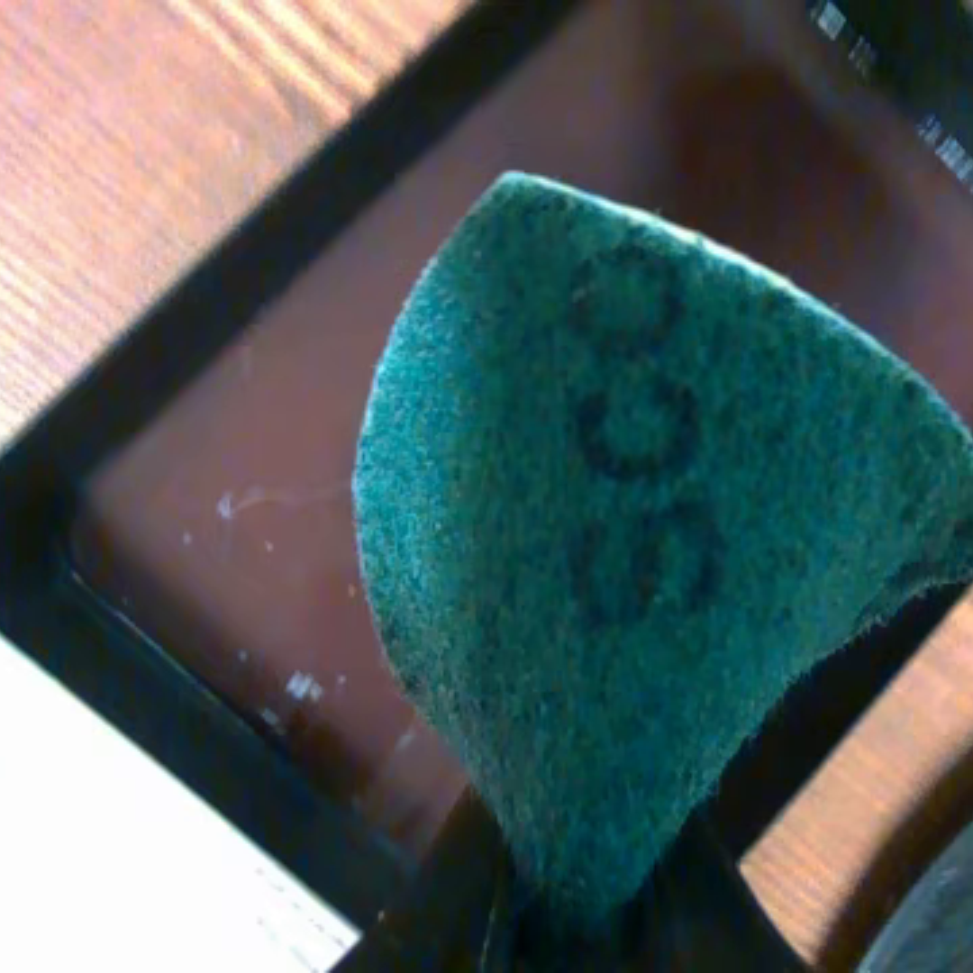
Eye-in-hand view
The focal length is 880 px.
[INFO] the dark rectangular tray seen at (x=58, y=541) lateral offset: 12.7 centimetres left
[INFO] jaw alignment to the teal sponge seen at (x=647, y=541): 0.7 centimetres right, 3.9 centimetres up
[INFO] the dark rectangular tray seen at (x=58, y=541) distance to camera: 21.6 centimetres
